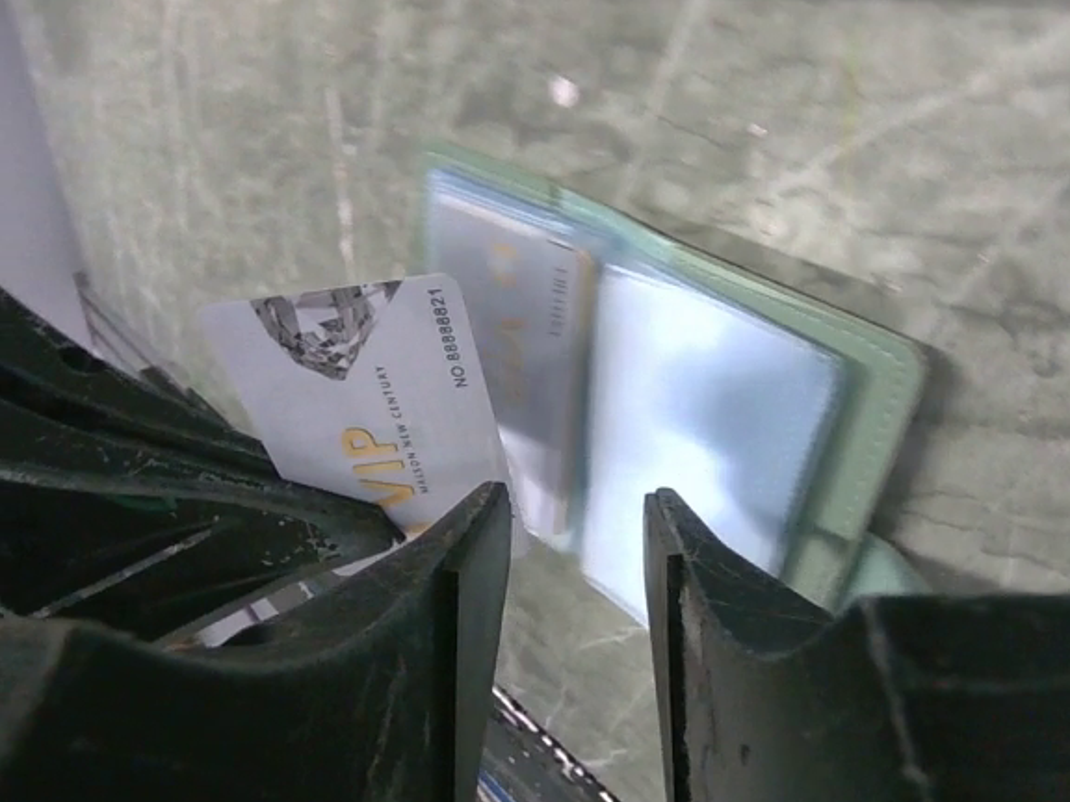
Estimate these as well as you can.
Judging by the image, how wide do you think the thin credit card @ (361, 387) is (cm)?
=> 5.3
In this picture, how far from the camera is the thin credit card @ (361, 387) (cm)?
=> 15.9
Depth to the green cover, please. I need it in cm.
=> 13.6
